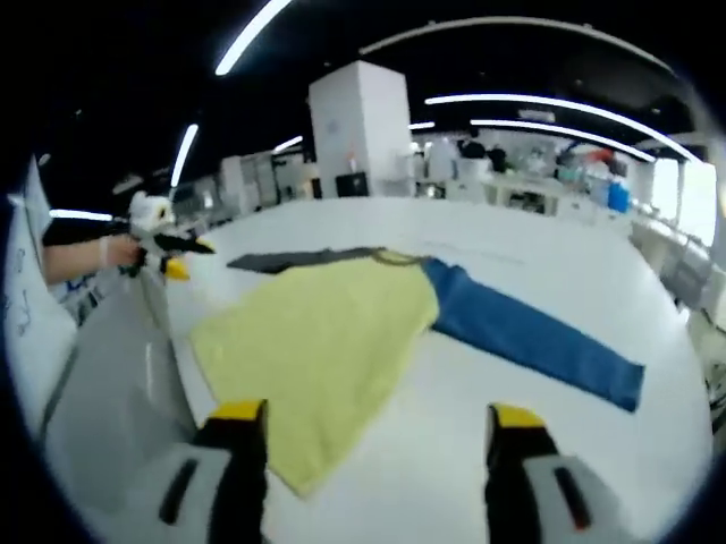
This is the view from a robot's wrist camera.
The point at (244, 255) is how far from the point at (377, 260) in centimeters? 47.8
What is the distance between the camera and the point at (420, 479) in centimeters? 14.1
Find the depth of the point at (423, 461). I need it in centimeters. 15.5
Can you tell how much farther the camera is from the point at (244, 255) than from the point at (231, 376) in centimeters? 44.0
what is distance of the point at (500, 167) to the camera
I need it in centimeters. 422.7
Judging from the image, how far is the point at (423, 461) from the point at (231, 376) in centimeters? 24.5
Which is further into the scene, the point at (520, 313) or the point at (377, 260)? point at (377, 260)
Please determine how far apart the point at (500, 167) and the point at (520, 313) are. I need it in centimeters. 554.8
